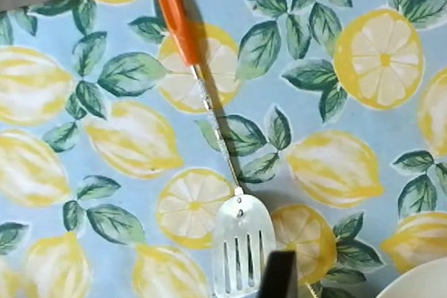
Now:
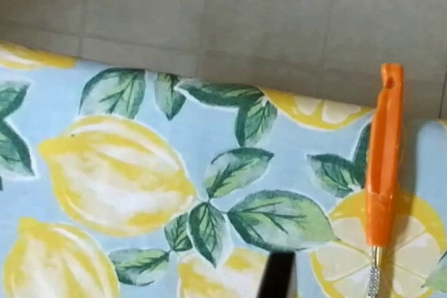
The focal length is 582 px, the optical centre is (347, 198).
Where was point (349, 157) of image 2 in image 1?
[153, 14]
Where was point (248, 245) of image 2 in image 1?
[119, 98]
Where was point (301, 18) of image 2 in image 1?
out of view
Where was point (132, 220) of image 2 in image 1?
[44, 110]
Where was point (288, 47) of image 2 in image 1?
out of view
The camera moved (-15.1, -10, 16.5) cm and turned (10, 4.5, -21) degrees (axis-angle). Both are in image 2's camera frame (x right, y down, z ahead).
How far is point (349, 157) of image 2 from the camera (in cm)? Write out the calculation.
Same point in image 1: (153, 14)
Lens distortion: small
With the camera's turn undone = (153, 14) rotated by (-10, -4.5, 21) degrees = (172, 53)
Shift in x = 172 - 349 = -177 px
Pixels from centre = 172 - 347 = -175 px
Depth = (focal length * move right - pixels from centre * move ahead) / shift = (582 * (-15.1) - (-175) * 16.5) / (-177) = (-8788.2 - (-2887.5)) / (-177) = -5900.7 / (-177) = 33.3 cm
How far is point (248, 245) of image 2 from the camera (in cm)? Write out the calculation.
Same point in image 1: (119, 98)
Lens distortion: small
With the camera's turn undone = (119, 98) rotated by (-10, -4.5, 21) degrees = (106, 113)
Shift in x = 106 - 248 = -142 px
Pixels from centre = 106 - 347 = -241 px
Depth = (focal length * move right - pixels from centre * move ahead) / shift = (582 * (-15.1) - (-241) * 16.5) / (-142) = (-8788.2 - (-3976.5)) / (-142) = -4811.7 / (-142) = 33.9 cm
